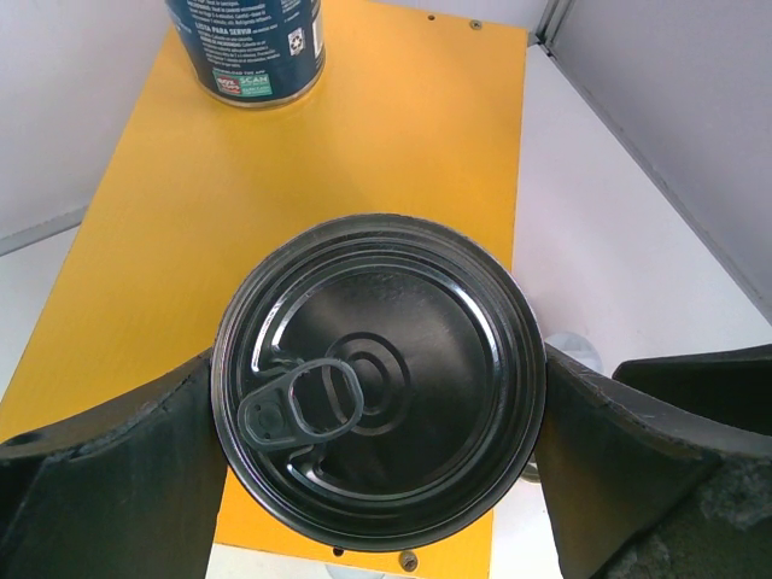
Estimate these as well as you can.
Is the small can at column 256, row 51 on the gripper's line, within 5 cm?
no
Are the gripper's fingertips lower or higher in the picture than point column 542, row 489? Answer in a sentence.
The gripper's fingertips are higher in the picture.
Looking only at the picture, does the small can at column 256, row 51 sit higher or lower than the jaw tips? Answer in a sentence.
In the picture, the small can at column 256, row 51 appears higher than the jaw tips.
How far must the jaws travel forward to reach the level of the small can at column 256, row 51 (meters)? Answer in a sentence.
Depth-wise, along the approach, the small can at column 256, row 51 lies in front of the fingers by 0.176 m.
